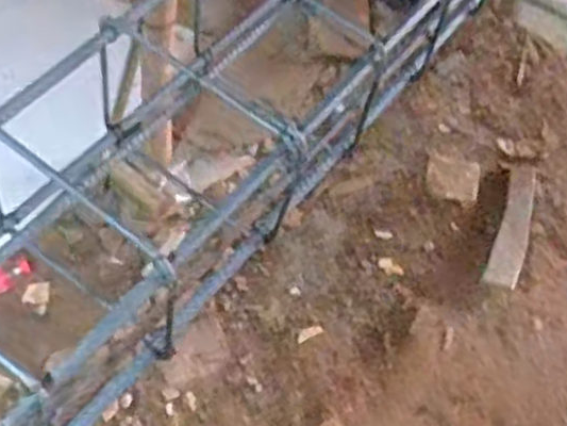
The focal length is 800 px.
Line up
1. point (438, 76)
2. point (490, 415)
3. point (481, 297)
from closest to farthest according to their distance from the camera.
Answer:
point (490, 415) < point (481, 297) < point (438, 76)

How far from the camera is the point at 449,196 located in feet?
6.062

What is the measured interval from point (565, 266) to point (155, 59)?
37.98 inches

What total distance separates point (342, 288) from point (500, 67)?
0.764m

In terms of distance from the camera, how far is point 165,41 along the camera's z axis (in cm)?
151.0

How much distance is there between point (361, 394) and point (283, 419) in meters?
0.153

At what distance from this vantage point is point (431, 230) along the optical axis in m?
1.763

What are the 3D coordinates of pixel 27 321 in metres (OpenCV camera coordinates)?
(-0.511, 0.215, 1.601)

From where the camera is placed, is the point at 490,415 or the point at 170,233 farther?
the point at 170,233

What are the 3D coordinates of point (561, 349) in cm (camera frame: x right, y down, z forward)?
(54.9, 27.0, 159.3)

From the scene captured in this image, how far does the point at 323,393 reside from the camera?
1505mm

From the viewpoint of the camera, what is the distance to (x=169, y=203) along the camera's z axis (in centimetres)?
169.0

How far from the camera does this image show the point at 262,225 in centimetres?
169.3

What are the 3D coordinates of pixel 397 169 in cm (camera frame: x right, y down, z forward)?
(26.1, -9.9, 184.6)

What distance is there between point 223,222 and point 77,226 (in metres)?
0.301

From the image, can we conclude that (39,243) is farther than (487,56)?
No

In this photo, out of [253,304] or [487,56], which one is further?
[487,56]

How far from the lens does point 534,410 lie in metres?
1.489

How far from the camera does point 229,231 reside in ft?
5.583

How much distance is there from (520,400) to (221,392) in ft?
1.836

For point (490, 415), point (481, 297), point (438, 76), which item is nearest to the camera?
point (490, 415)

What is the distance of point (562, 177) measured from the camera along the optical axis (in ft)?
6.189

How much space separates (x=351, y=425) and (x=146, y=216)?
619mm
